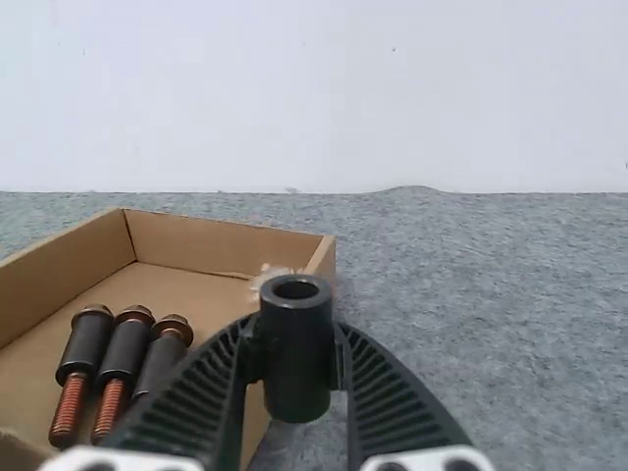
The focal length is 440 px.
Please verify whether the lens is less than 500 mm from point 112,157. (yes/no)
Answer: Yes
Need to know how much deeper the cardboard box at pixel 226,245 is than the smooth black tubular sleeve at pixel 294,383.
Answer: Roughly 161 mm
What distance is there between the fuzzy grey desk at pixel 491,294 and point 423,134?
Answer: Roughly 191 mm
depth of the fuzzy grey desk at pixel 491,294
Answer: Roughly 272 mm
